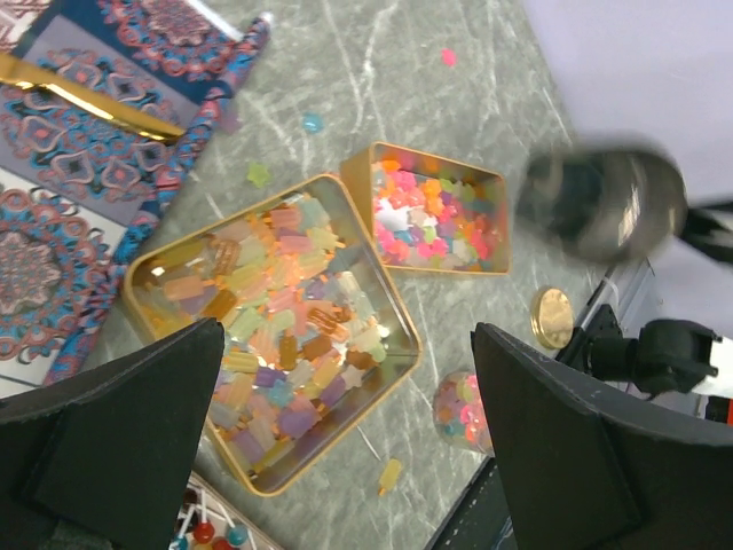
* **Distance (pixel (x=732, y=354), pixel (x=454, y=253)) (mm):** 353
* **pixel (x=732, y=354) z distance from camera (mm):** 520
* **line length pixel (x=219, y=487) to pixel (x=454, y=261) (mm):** 317
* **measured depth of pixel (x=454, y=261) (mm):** 497
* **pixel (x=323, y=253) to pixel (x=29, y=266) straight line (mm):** 212
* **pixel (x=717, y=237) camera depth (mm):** 386
